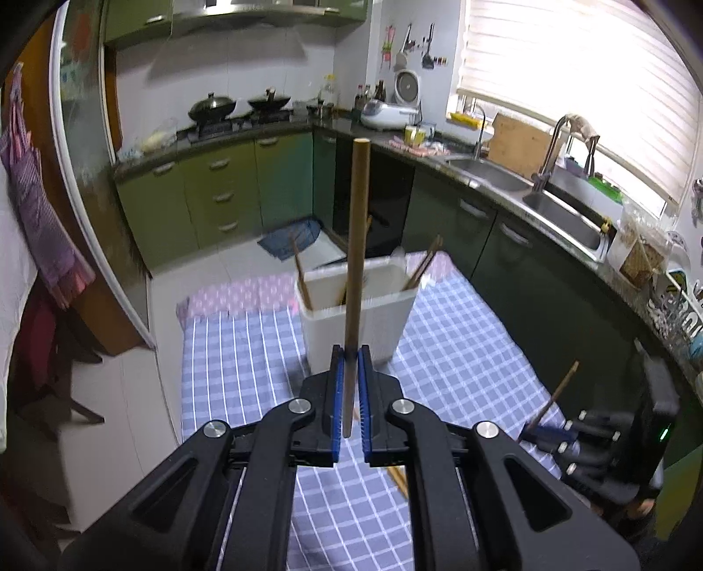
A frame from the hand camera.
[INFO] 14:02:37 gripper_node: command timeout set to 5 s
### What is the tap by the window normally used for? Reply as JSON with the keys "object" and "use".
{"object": "tap", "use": "running water into the sink for washing"}

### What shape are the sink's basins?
Rectangular with rounded corners

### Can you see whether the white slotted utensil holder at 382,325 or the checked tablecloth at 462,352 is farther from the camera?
The checked tablecloth.

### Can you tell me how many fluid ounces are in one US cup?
8 fluid ounces

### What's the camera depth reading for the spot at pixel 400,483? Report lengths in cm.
27.9 cm.

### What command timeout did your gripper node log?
5 s

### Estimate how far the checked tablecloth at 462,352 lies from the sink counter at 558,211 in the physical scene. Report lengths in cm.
85.6 cm.

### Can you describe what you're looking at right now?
I see a kitchen with green cabinets, a stove and a sink, and in front of me my gripper is holding a wooden stick over a checked tablecloth with a white container on it.

